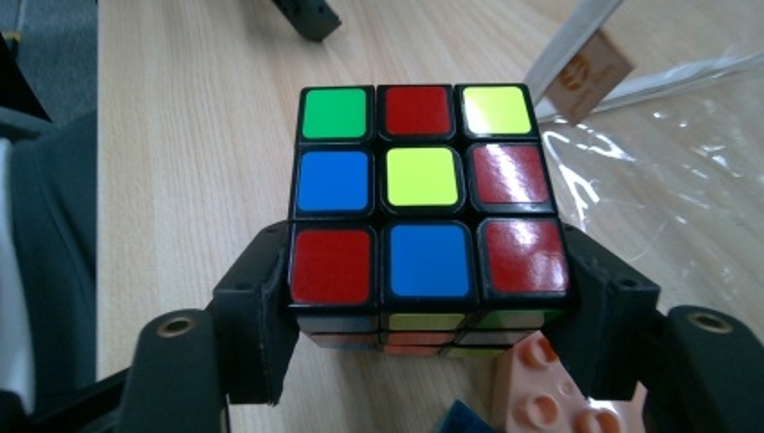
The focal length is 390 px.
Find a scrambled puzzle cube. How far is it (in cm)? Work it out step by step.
Location: (429, 193)
Edge pixels: (290, 222), (558, 218)
Size in pixels = sqrt((558 - 290)^2 + (222 - 218)^2) = 268 px
True size ≈ 5.4 cm
Depth = focal length * true size / size in pixels = 390 * 5.4 / 268 = 7.9 cm
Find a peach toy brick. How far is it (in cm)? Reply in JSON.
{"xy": [541, 386], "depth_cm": 10.9}
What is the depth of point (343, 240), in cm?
7.8
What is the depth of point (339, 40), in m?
0.21
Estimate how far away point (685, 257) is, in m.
0.15
